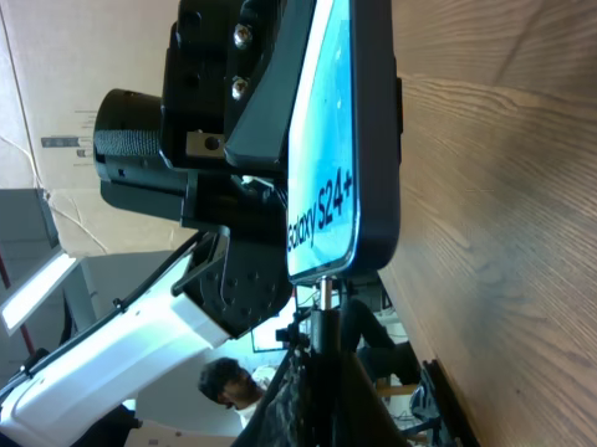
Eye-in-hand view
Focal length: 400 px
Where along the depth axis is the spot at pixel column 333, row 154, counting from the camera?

It's about 7.3 centimeters away.

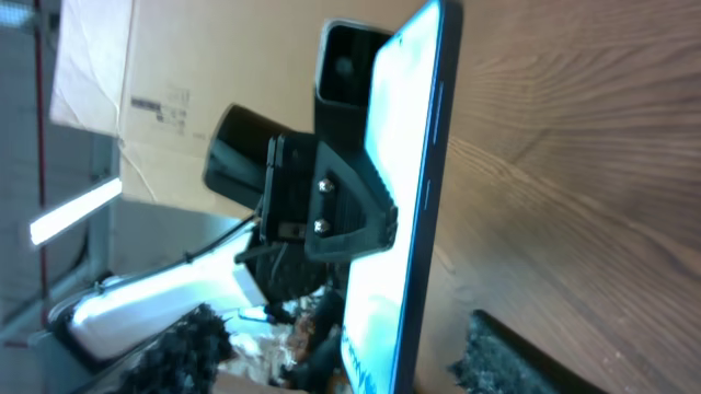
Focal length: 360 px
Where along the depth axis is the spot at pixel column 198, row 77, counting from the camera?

It's about 78.3 centimeters away.

